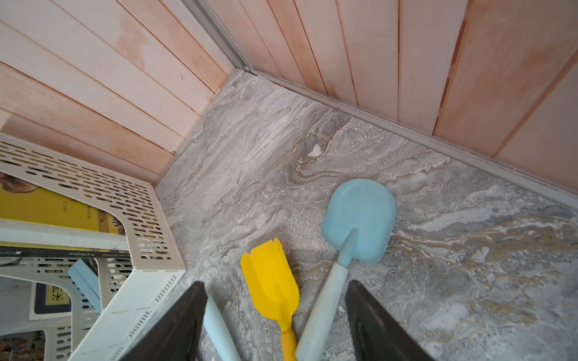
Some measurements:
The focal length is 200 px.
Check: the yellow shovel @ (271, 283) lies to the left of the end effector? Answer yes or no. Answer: yes
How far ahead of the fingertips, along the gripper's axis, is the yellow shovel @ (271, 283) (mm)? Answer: 123 mm
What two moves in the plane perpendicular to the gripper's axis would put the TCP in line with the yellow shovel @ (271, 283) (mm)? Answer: left: 11 mm / down: 155 mm
